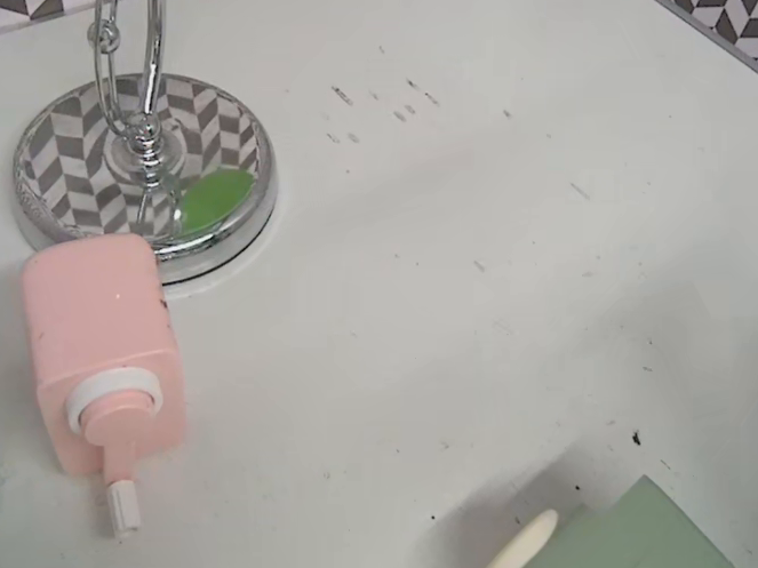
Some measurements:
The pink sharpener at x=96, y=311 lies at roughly 30.4 centimeters from the camera.
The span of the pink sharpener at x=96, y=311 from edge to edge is 5.5 centimeters.
